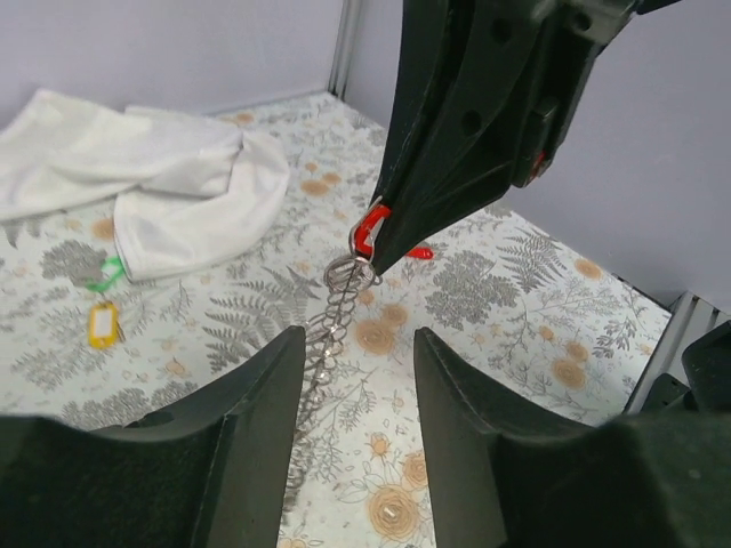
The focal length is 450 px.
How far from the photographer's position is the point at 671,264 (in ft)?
2.163

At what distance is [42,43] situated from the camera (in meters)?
0.517

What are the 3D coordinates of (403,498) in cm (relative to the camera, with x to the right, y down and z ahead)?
(2.8, 17.5, 35.4)

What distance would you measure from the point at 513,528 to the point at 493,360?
0.436 metres

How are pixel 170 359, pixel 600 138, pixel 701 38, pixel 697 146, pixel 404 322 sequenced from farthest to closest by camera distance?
pixel 600 138, pixel 697 146, pixel 701 38, pixel 404 322, pixel 170 359

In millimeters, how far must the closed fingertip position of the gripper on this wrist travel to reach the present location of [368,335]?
318

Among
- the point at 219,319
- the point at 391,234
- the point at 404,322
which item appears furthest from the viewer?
the point at 404,322

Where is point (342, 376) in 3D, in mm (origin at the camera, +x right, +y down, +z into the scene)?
(-25, 92, 423)

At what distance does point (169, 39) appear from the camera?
2.037 feet

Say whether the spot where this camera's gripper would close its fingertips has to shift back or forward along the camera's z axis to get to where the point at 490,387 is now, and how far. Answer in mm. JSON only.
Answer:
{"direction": "back", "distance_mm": 54}

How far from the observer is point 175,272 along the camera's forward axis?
0.459 meters

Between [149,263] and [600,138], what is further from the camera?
[600,138]

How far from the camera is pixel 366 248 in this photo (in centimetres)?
19.5

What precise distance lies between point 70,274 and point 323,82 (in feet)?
2.117

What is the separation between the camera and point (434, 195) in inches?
7.63

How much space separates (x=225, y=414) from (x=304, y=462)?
0.306 meters

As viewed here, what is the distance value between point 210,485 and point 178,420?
1.5cm

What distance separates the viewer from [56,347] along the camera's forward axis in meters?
0.377

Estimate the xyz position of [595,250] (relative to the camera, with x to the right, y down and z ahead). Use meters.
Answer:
(0.371, -0.048, 0.720)

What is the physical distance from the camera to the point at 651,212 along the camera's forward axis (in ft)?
2.116

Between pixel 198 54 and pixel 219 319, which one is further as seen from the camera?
pixel 198 54

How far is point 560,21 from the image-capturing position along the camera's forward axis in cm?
14.2

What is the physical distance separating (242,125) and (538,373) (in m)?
0.571

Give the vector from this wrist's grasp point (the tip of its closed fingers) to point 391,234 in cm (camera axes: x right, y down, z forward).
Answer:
(1.4, -3.8, 4.5)

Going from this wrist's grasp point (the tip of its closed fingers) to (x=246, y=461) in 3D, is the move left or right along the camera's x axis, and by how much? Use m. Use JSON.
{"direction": "left", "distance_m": 0.019}

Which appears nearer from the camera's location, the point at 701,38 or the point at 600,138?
the point at 701,38

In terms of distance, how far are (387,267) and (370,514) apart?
0.227 metres
